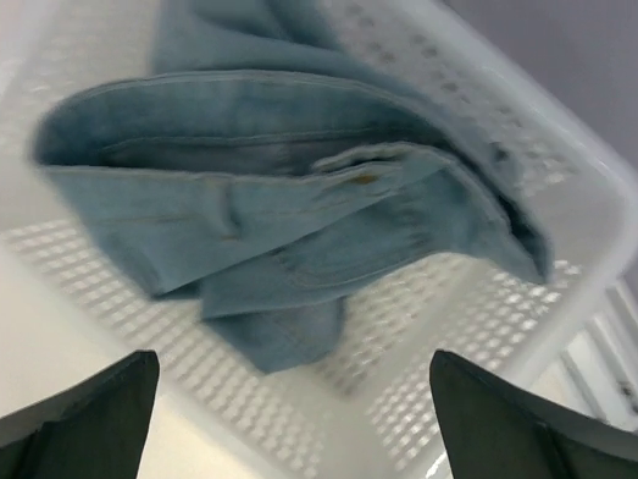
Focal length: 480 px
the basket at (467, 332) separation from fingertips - 21.0 centimeters
